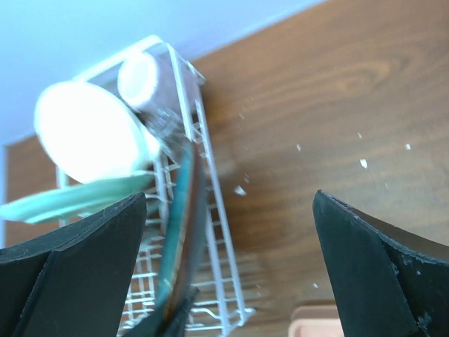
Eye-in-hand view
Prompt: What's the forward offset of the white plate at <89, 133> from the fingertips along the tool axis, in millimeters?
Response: Around 228 millimeters forward.

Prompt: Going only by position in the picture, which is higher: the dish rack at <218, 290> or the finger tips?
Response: The finger tips are higher in the picture.

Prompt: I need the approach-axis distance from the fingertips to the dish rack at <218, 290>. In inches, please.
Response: About 1.0 inches, forward only.

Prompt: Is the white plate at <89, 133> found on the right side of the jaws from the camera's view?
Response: no

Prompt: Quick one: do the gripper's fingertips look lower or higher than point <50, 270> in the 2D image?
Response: In the 2D image, the gripper's fingertips appear higher than point <50, 270>.

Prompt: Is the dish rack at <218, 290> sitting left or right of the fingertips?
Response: That's left.

